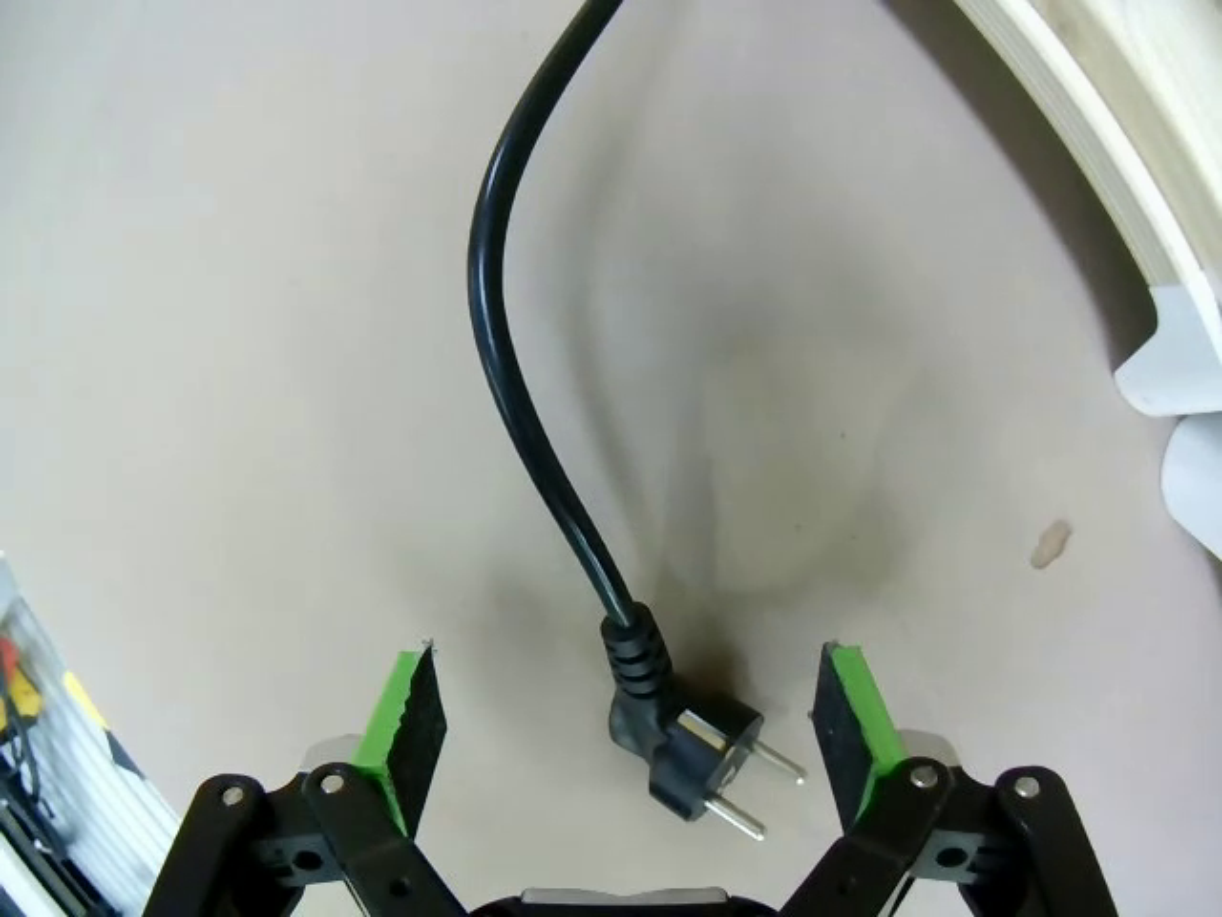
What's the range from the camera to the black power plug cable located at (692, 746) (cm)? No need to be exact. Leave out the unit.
17
